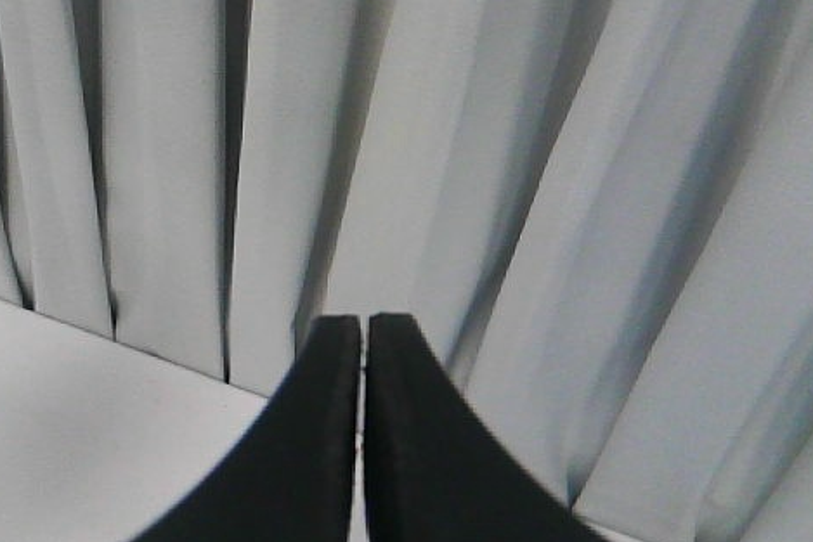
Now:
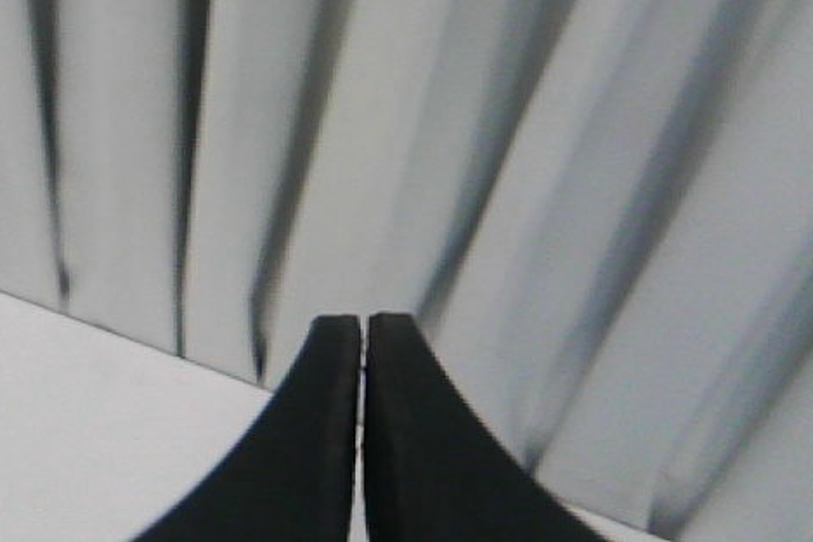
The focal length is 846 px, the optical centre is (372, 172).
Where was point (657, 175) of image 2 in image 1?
[692, 202]
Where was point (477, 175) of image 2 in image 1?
[512, 203]
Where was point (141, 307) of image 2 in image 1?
[186, 333]
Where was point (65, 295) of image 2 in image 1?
[115, 322]
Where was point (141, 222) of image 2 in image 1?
[185, 250]
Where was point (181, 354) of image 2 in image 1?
[226, 379]
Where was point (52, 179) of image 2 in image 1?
[102, 209]
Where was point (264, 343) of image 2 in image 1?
hidden
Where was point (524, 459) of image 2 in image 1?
[565, 486]
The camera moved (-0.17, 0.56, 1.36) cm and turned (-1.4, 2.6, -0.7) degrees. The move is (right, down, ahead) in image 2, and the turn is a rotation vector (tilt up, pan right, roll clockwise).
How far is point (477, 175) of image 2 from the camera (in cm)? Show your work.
Match in image 1: (512, 203)
Lens distortion: small
With the camera's turn undone = (512, 203) rotated by (1.4, -2.6, 0.7) degrees = (472, 184)
Parallax in y = 184 - 175 = 9 px, too small to triangulate
Estimated depth: about 56.1 cm
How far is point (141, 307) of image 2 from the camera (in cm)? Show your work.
Match in image 1: (186, 333)
Lens distortion: small
With the camera's turn undone = (186, 333) rotated by (1.4, -2.6, 0.7) degrees = (144, 311)
Parallax in y = 311 - 307 = 4 px, too small to triangulate
Estimated depth: about 73.4 cm
